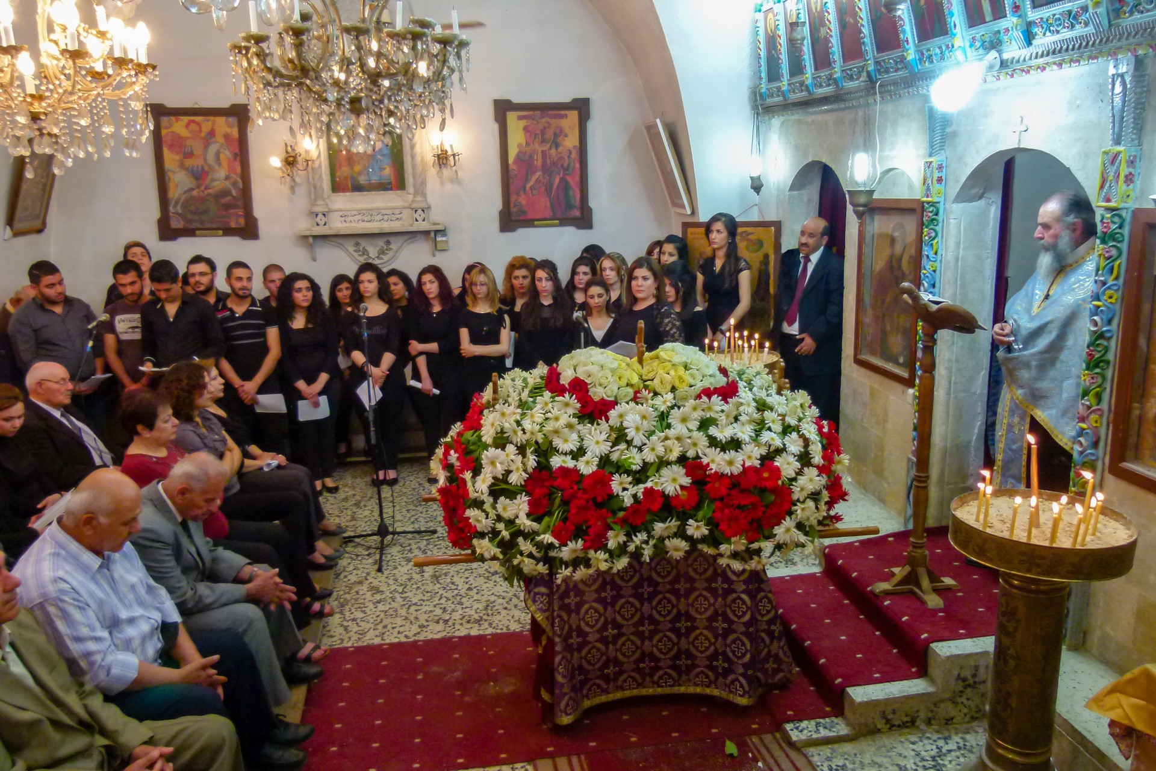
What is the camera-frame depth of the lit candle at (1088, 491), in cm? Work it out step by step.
Opposite edges: (1085, 471), (1086, 517)
Actual size across the line of sight ≈ 14.5 cm
Size in the image = √((1086 − 1085)² + (517 − 471)²) = 46 px
Focal length ≈ 910 px
Depth = focal length × actual size / size in the image = 910 × 14.5 / 46 = 286.8 cm
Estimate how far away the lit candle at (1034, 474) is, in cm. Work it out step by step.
Opposite edges: (1031, 434), (1038, 526)
Actual size across the line of sight ≈ 30.2 cm
Size in the image = √((1038 − 1031)² + (526 − 434)²) = 92 px
Depth = focal length × actual size / size in the image = 910 × 30.2 / 92 = 298.7 cm
